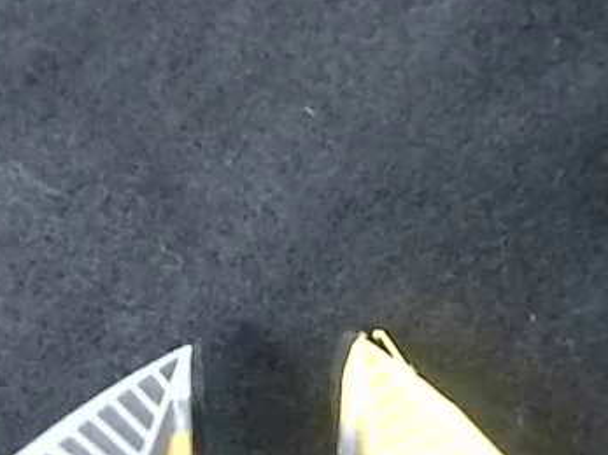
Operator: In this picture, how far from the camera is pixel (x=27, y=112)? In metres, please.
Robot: Close to 0.123 m.
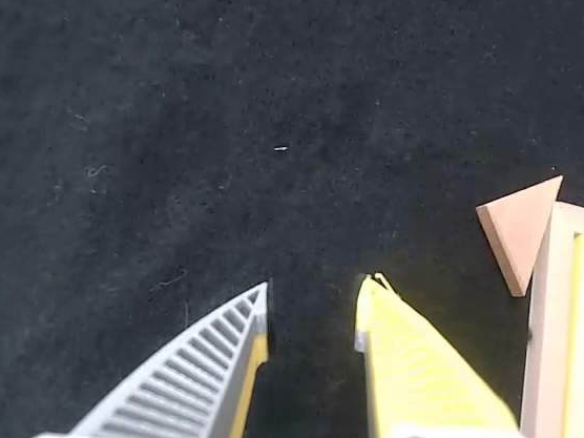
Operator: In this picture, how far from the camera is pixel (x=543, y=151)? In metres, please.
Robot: Close to 0.178 m.
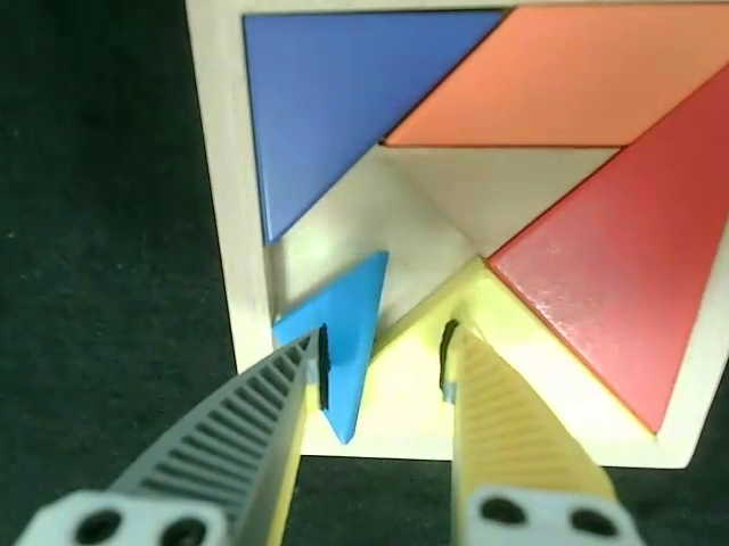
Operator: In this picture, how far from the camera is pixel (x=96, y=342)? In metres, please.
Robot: Close to 0.142 m.
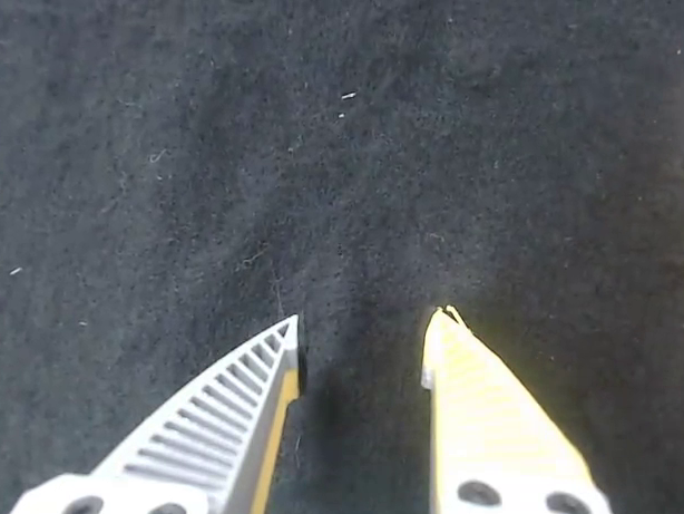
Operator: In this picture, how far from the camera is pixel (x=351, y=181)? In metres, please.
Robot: Close to 0.149 m.
